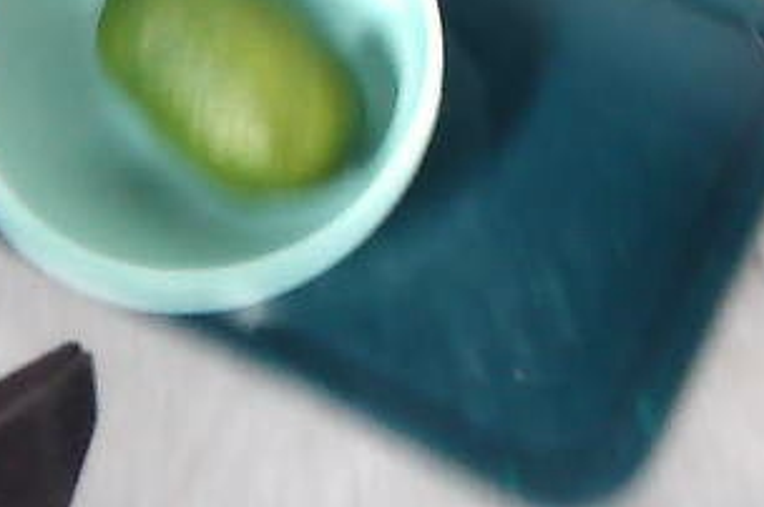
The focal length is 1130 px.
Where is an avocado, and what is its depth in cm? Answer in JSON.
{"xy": [229, 69], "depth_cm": 28.1}
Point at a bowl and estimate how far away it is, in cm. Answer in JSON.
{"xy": [38, 181], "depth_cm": 28.4}
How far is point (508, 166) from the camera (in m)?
0.328
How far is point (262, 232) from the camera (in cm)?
30.5
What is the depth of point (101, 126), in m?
0.309
